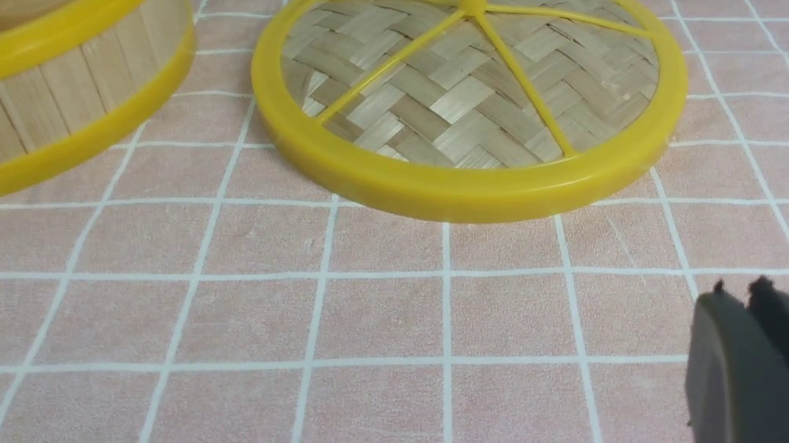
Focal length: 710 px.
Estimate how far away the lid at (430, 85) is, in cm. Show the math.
Real span ≈ 20.7 cm
Endpoints: (254, 78), (684, 97)
Span in pixels = √((684 - 254)² + (97 - 78)²) = 430 px
Depth = focal length · real span / span in pixels = 710 · 20.7 / 430 = 34.2 cm
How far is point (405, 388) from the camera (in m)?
0.243
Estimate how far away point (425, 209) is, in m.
0.296
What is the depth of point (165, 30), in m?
0.352
